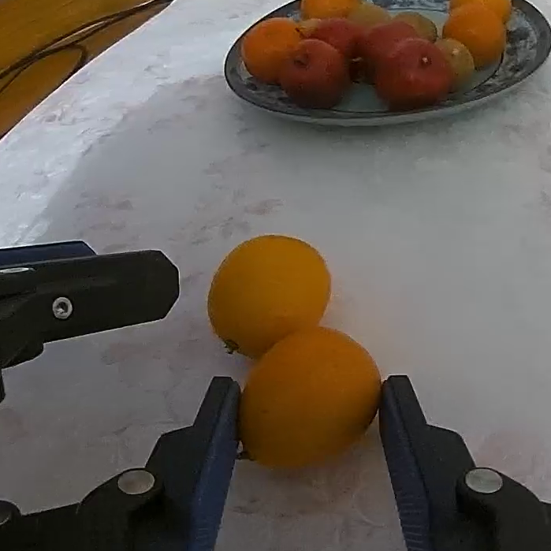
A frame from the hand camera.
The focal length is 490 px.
- Suppose a person claims the orange at pixel x=310, y=399 is closer to the lens than the red apple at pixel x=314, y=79. Is that person right or wrong?
- Right
- A robot reported the red apple as the more distant object compared with the orange at pixel x=310, y=399. Was that report accurate?
- Yes
- For the part of the blue-patterned plate at pixel x=529, y=43 to be deleted by the crop, which half of the frame should be trimmed off, left or right?
- Right
- Seen through the back of a slide of this image, which side holds the blue-patterned plate at pixel x=529, y=43, left or right?
- Left
